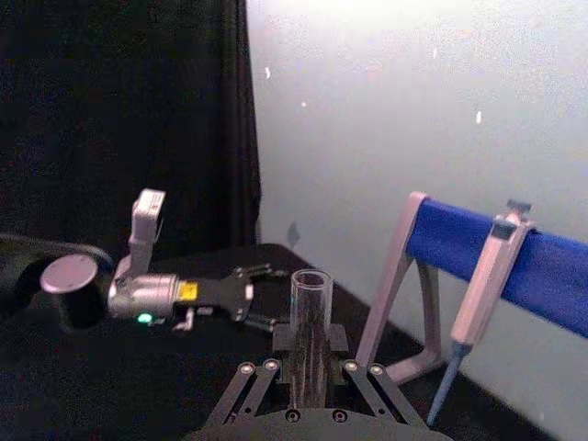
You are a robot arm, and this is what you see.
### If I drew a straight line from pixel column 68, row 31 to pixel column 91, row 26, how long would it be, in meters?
Somewhere around 0.051m.

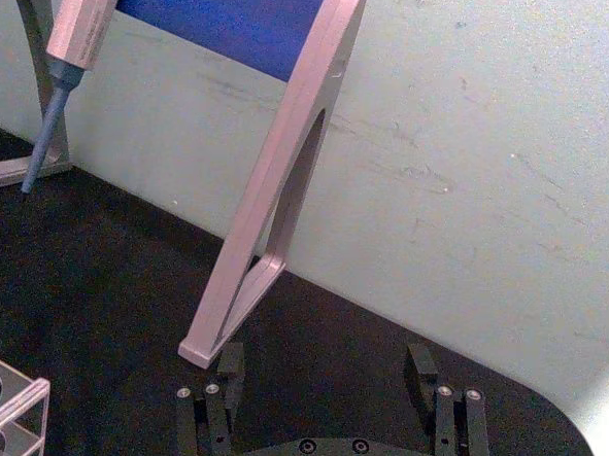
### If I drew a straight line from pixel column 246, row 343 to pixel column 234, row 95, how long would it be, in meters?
Somewhere around 0.244m.

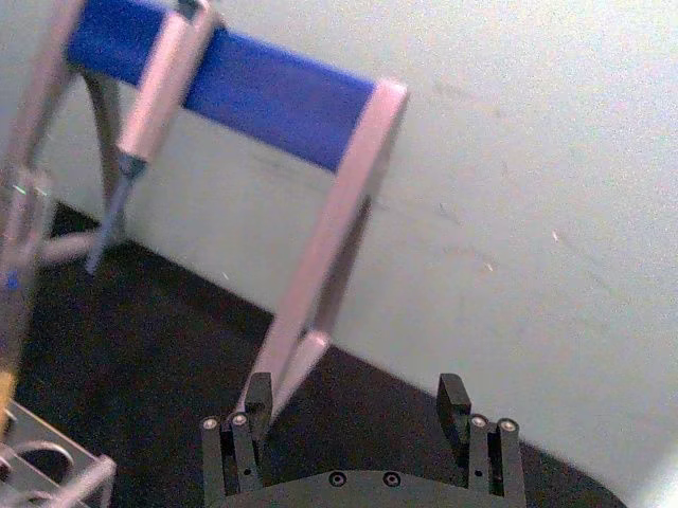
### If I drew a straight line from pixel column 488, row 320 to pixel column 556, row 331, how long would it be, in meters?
Somewhere around 0.063m.

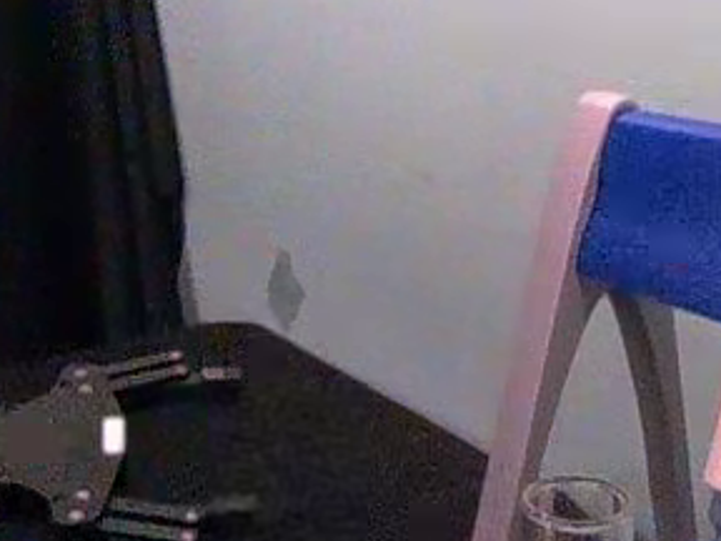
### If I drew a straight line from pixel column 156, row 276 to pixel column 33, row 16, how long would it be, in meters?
Somewhere around 0.272m.

